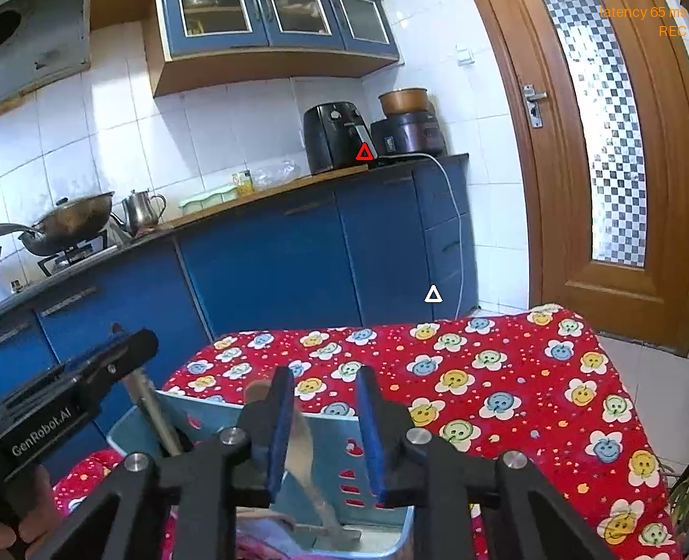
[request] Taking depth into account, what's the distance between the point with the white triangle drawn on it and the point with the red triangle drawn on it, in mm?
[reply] 629
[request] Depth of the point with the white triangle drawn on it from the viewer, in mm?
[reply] 1303
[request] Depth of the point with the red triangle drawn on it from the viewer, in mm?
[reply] 1119
